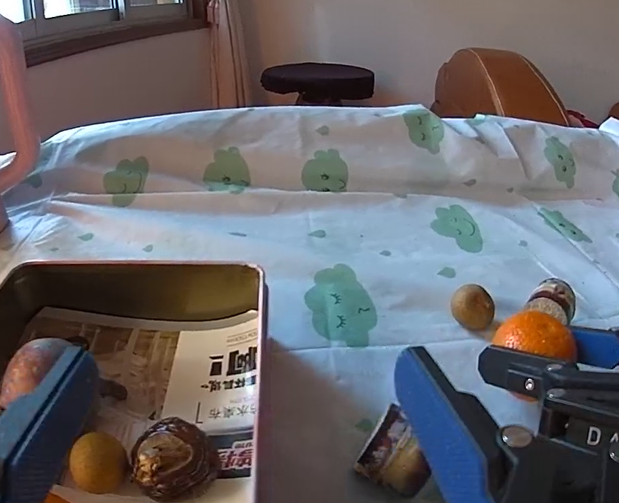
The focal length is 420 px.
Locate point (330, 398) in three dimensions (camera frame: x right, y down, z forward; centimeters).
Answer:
(1.2, 7.3, 19.8)

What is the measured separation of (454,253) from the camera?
12.37 inches

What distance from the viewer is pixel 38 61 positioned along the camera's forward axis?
3.327 feet

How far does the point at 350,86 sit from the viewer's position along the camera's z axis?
1.945m

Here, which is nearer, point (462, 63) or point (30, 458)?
point (30, 458)

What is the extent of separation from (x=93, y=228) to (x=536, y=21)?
2.630m

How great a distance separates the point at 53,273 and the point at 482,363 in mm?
236

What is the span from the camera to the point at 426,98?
2.362 m

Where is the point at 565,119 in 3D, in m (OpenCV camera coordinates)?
(0.856, -0.413, 1.120)

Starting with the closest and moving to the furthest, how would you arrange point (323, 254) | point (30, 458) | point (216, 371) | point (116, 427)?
point (30, 458), point (116, 427), point (216, 371), point (323, 254)

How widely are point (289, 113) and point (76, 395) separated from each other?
0.372 meters

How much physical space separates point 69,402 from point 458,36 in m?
2.602

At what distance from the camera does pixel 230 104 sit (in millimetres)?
2250

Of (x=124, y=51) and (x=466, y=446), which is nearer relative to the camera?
(x=466, y=446)

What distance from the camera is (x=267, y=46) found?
7.769 ft

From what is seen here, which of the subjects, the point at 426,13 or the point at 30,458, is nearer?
the point at 30,458

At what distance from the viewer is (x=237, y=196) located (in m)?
0.358

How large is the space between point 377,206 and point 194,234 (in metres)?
0.163

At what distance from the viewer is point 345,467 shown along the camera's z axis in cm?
16.5

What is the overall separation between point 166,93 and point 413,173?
5.702ft

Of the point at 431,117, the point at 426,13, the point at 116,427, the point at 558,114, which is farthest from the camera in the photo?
the point at 426,13

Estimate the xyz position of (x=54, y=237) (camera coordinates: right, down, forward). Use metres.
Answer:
(-0.216, -0.011, 0.305)

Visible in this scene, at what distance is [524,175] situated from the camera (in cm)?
40.4
